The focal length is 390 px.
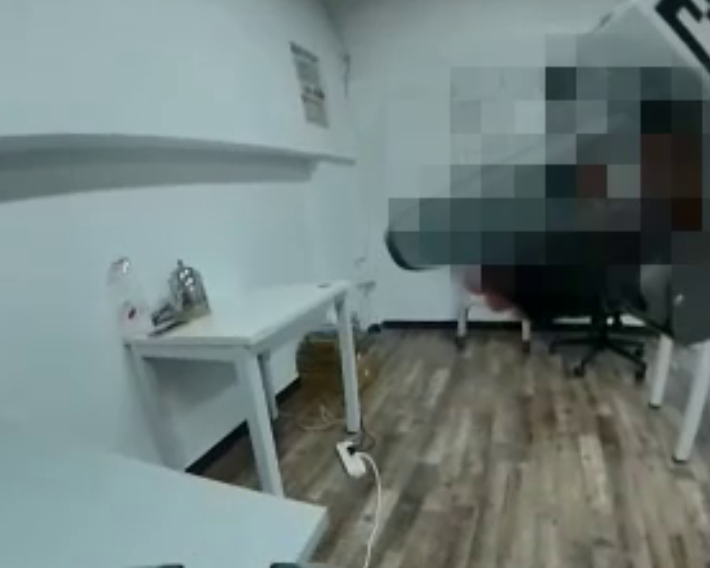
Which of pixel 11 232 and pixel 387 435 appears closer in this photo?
pixel 11 232

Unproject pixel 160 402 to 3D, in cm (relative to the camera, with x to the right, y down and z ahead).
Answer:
(-75.0, 44.8, 133.3)

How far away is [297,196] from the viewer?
2.605 meters

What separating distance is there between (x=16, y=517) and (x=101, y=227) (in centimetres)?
112.0

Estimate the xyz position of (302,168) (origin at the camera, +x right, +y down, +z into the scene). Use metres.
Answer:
(-0.337, -0.801, 2.716)

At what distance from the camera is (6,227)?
866 mm

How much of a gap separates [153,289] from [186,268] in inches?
6.42

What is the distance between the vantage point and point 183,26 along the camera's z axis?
1531mm

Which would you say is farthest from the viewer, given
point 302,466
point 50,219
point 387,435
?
point 387,435

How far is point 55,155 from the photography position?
1.049 meters

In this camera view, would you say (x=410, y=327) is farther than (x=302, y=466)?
Yes

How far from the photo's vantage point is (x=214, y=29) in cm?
174.1

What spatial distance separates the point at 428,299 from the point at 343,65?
2.120 metres

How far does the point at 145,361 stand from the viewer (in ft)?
4.094

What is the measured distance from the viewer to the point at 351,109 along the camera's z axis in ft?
11.200

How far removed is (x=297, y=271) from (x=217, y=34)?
1.406 m

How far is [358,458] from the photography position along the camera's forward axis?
1592mm

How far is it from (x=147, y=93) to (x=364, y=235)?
7.907ft

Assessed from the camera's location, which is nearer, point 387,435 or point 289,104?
point 387,435

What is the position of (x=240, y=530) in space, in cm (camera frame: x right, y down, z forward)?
(-10.8, 25.5, 33.5)

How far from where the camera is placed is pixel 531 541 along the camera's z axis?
1106mm

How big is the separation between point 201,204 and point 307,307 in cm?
77.7

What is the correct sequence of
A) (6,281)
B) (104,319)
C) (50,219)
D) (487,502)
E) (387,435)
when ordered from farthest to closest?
1. (387,435)
2. (487,502)
3. (104,319)
4. (50,219)
5. (6,281)
